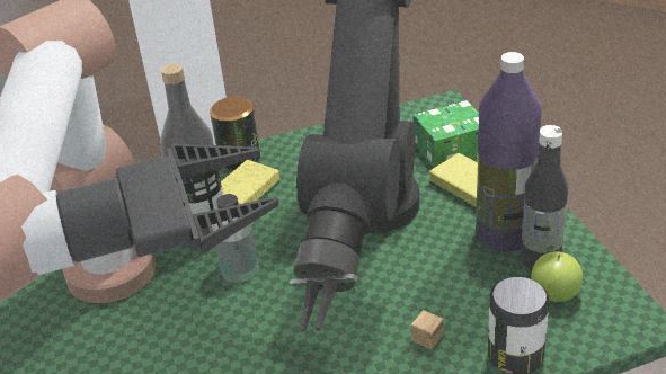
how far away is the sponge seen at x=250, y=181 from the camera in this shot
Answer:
Around 1.48 metres
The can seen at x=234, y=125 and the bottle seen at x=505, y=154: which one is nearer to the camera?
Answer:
The bottle
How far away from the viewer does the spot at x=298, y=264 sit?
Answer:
Around 1.08 metres
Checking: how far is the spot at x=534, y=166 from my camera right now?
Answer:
Around 1.22 metres
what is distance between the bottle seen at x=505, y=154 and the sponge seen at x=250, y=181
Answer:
Around 0.46 metres
